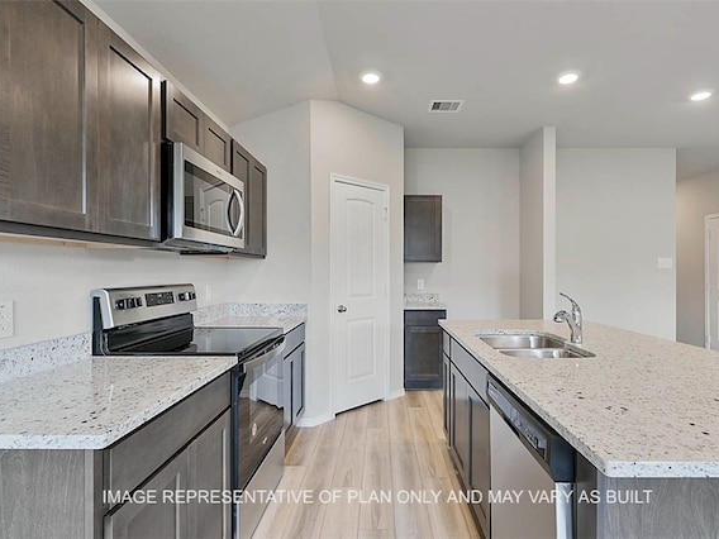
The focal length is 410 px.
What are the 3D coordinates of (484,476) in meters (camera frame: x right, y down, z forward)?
(0.52, 0.87, 1.70)

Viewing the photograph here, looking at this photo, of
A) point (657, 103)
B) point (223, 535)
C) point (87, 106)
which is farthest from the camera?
point (657, 103)

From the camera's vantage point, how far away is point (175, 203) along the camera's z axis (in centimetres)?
176

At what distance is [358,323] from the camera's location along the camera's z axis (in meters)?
3.66

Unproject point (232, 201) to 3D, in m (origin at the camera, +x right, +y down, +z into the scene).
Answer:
(-0.73, -0.39, 2.40)

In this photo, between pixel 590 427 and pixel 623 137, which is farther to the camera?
pixel 623 137

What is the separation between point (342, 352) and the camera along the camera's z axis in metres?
3.52

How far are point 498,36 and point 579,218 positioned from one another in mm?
2960

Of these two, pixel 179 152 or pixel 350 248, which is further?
pixel 350 248

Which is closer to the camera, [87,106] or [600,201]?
[87,106]

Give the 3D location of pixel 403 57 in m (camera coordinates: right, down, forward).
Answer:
(0.29, -1.41, 2.73)

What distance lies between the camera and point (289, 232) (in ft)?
11.1

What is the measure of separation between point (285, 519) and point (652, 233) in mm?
4840

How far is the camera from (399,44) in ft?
8.46

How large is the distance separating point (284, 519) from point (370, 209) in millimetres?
2504

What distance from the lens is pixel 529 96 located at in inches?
131

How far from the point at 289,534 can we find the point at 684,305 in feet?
22.1

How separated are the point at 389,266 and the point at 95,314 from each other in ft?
8.34

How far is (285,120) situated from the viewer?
11.4 feet

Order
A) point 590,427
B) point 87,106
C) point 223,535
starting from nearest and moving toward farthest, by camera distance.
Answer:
point 590,427, point 87,106, point 223,535

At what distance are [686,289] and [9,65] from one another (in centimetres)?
773

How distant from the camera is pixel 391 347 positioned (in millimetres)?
3955

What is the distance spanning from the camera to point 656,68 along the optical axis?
281 cm
